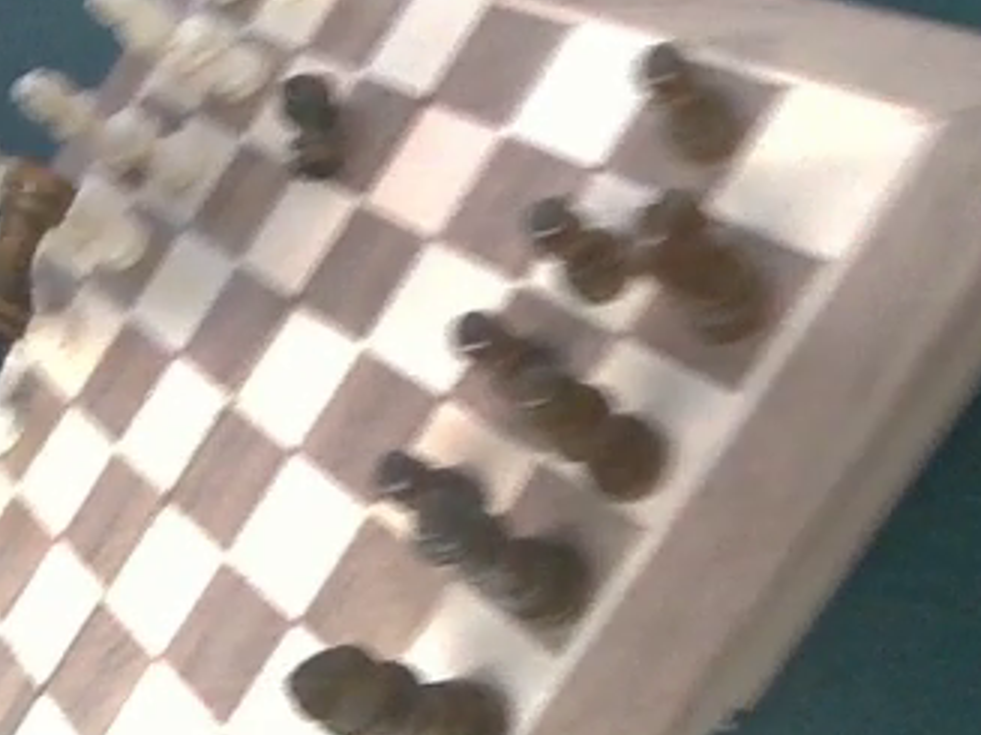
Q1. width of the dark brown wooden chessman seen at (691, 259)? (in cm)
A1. About 1.3 centimeters across.

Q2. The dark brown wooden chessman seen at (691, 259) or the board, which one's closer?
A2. The closer one is the dark brown wooden chessman.

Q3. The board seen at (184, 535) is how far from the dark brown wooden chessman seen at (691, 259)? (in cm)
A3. I get 14.8 centimeters.

